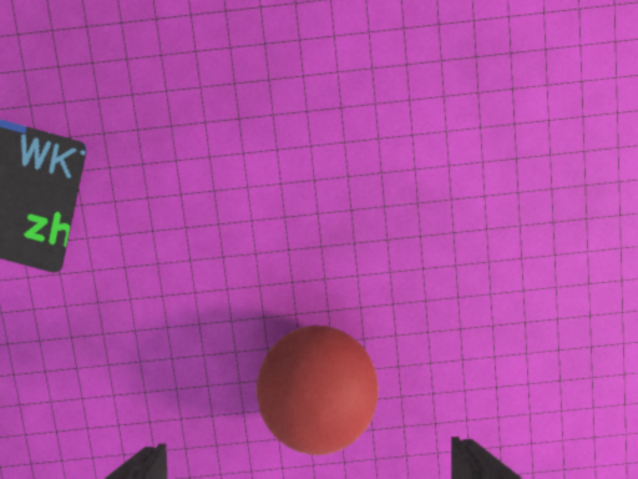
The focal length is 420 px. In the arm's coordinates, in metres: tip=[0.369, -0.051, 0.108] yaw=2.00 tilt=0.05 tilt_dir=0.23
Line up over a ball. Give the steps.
Ball: at (317, 389)
Spot straight below the gripper: (311, 400)
Gap right in the image: about 0.001 m
Gap up in the image: about 0.003 m
Image right, in the arm's axes = (cos(yaw), sin(yaw)) = (cos(2.00), sin(2.00)) = (-0.416, 0.909)
Image up, in the arm's axes = (-sin(yaw), cos(yaw)) = (-0.909, -0.416)
Move = gap right * image right + gap up * image up = 0.001 * (-0.416, 0.909) + 0.003 * (-0.909, -0.416) = (-0.003, 0.000) m
New position = tip + move = (0.369, -0.051) + (-0.003, 0.000) = (0.366, -0.051) m
Distance to move = sqrt((-0.003)^2 + 0.000^2) = 0.003 m
Lined up before moving (within 0.02 m)? 0.003 < 0.02, so yes
